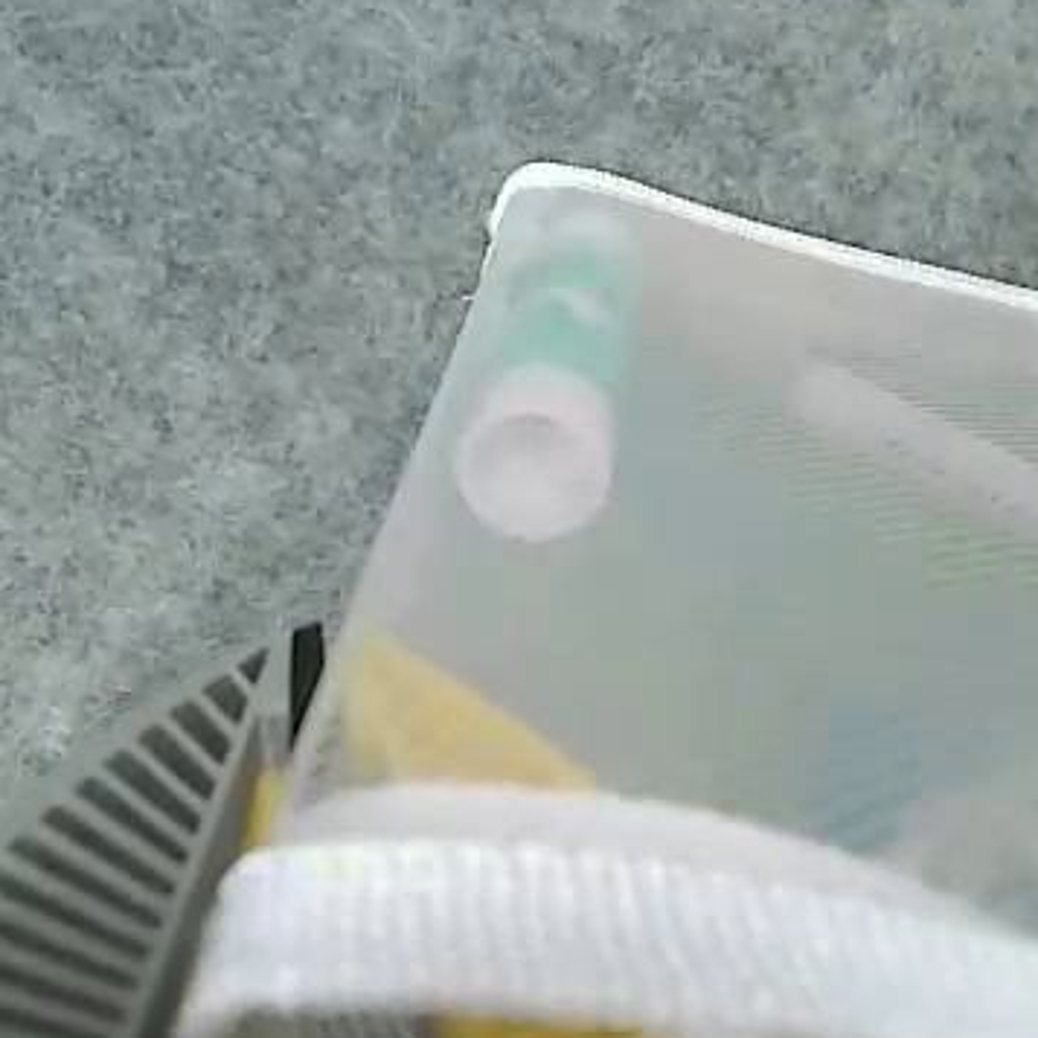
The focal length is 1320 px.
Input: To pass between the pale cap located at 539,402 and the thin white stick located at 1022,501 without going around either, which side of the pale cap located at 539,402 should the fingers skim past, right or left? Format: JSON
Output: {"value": "right"}
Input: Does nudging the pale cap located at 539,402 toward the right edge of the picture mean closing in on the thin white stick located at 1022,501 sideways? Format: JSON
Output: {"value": "yes"}
